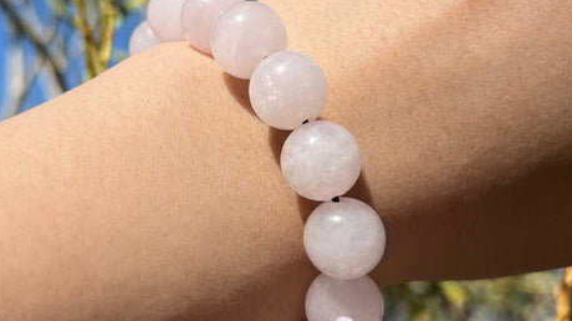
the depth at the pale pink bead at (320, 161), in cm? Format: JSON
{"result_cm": 19.3}
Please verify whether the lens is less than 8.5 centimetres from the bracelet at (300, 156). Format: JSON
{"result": false}
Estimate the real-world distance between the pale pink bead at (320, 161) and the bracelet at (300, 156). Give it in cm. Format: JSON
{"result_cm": 0.3}
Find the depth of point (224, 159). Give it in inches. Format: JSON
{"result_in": 7.8}
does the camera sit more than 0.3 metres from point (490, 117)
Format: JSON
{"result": false}
